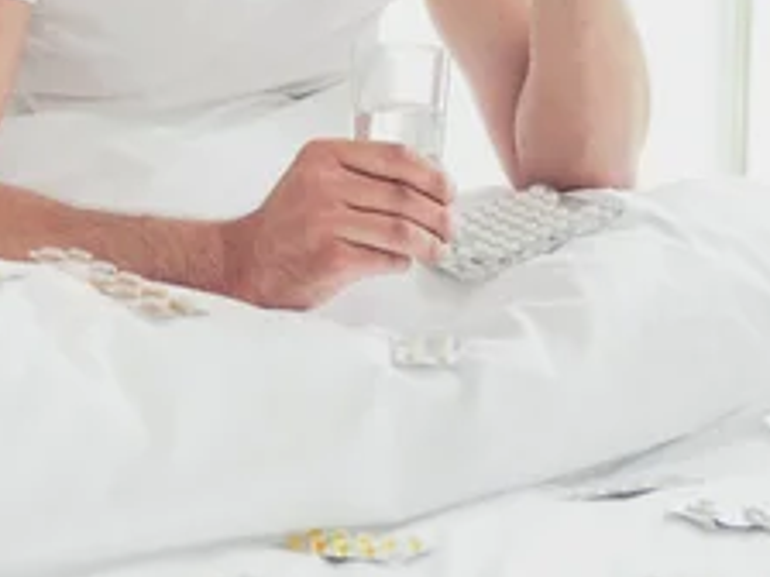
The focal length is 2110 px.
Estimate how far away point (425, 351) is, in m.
1.241
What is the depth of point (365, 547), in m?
1.117
